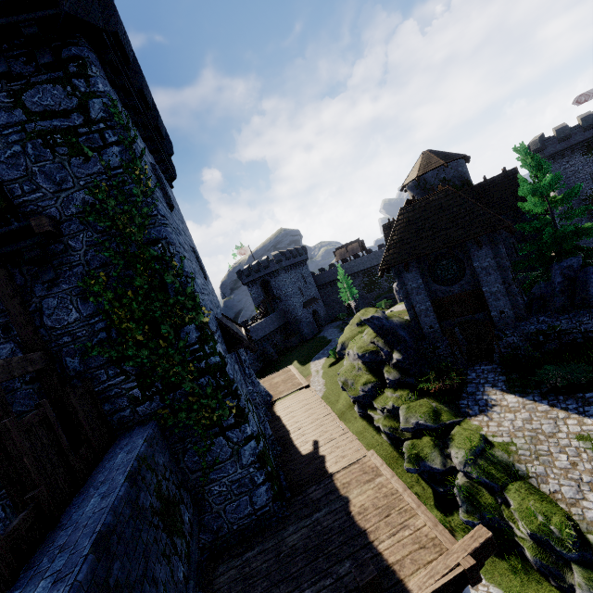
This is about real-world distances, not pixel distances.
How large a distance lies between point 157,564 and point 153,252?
251 inches

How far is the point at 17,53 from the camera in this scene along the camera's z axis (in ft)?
23.7

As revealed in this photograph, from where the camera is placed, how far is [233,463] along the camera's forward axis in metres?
8.14

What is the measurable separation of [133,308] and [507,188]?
1164 inches

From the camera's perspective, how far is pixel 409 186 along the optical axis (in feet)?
95.9

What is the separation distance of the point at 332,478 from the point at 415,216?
15535 millimetres

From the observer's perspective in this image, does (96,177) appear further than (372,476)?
No

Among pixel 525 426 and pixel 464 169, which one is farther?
pixel 464 169

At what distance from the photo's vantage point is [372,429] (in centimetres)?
1945

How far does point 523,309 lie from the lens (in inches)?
634

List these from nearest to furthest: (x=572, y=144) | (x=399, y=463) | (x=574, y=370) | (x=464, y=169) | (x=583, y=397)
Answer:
(x=583, y=397), (x=574, y=370), (x=399, y=463), (x=464, y=169), (x=572, y=144)

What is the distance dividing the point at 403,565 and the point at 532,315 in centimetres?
1578

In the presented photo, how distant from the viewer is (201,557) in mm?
7934

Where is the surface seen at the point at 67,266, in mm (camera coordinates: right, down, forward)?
(-5713, -750, 7387)

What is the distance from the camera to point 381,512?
7.12m

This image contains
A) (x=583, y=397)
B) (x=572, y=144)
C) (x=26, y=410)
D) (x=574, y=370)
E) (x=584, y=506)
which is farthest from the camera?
(x=572, y=144)

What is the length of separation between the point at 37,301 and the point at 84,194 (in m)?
2.89

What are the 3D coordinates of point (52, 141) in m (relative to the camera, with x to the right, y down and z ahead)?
(-6.05, -3.85, 7.35)

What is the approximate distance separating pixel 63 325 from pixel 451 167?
30.2 meters

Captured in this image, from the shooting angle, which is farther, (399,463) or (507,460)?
(399,463)

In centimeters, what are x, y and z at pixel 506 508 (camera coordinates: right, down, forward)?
(755, 762, 1067)

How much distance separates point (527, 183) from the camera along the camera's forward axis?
57.4 feet

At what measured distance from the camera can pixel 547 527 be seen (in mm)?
9383
